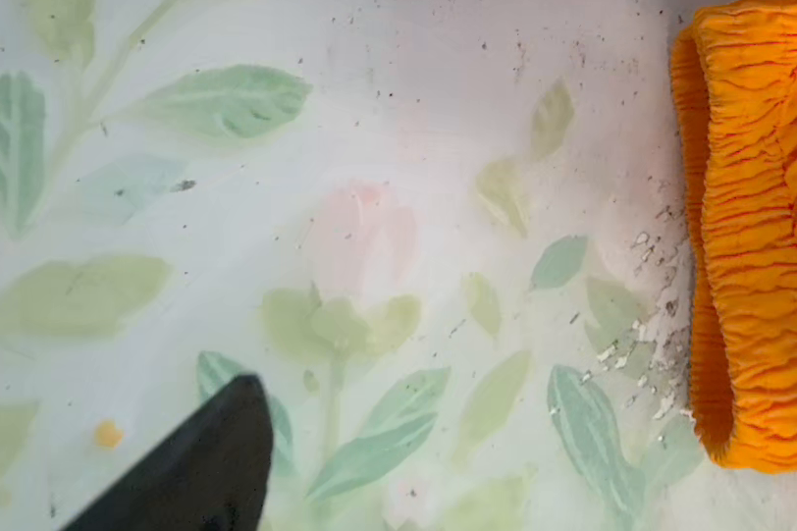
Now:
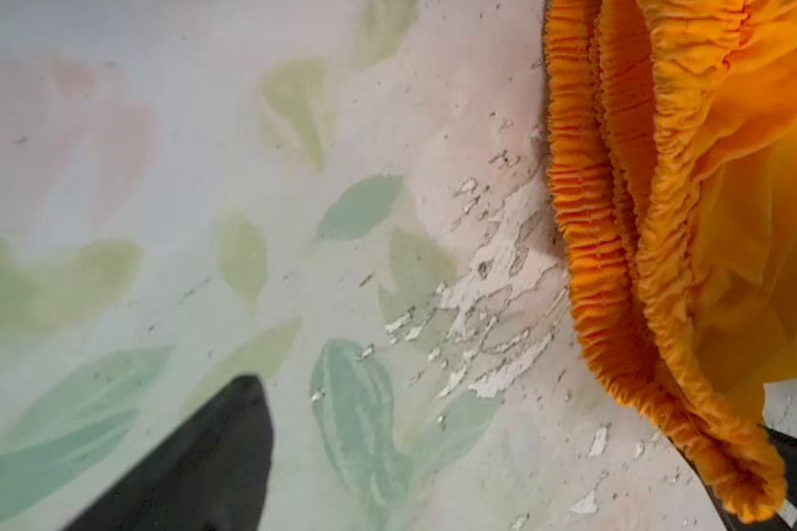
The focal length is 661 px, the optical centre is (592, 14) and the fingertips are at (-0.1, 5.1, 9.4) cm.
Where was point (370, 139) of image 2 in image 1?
[556, 210]
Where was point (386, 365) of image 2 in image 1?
[603, 388]
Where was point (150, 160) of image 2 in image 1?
[417, 241]
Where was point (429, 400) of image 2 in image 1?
[647, 421]
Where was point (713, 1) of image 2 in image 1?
[769, 28]
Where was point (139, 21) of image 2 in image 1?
[398, 153]
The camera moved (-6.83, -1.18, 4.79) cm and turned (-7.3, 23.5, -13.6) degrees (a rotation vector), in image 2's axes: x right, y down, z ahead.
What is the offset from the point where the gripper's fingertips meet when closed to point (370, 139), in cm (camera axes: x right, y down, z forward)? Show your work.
In image 1: (556, 210)
Lens distortion: small
Corrected for the turn = (556, 210) rotated by (7.3, -23.5, 13.6) degrees = (227, 90)
Disparity in x = 227 - 370 = -143 px
Pixels from centre = 227 - 592 = -365 px
Depth = (focal length * move right - pixels from centre * move ahead) / disparity = (661 * (-6.83) - (-365) * 4.79) / (-143) = (-4514.63 - (-1748.35)) / (-143) = -2766.28 / (-143) = 19.3 cm
Right of the camera ~ -6.5 cm
Down from the camera ~ 3.4 cm
From the fingertips = (right, down, depth) - fingertips = (-6.5, 3.4, 19.3) - (-0.1, 5.1, 9.4) = (-6.4, -1.7, 9.9) cm
Is that point where the fingertips would close? no
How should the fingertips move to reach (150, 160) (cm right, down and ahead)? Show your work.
In image 1: (417, 241)
Lens distortion: small
Corrected for the turn = (417, 241) rotated by (7.3, -23.5, 13.6) degrees = (31, 100)
Disparity in x = 31 - 150 = -119 px
Pixels from centre = 31 - 592 = -561 px
Depth = (focal length * move right - pixels from centre * move ahead) / disparity = (661 * (-6.83) - (-561) * 4.79) / (-119) = (-4514.63 - (-2687.19)) / (-119) = -1827.44 / (-119) = 15.4 cm
Right of the camera ~ -10.3 cm
Down from the camera ~ 3.1 cm
From the fingertips = (right, down, depth) - fingertips = (-10.3, 3.1, 15.4) - (-0.1, 5.1, 9.4) = (-10.2, -2.0, 6.0) cm
Is that point where the fingertips would close? no
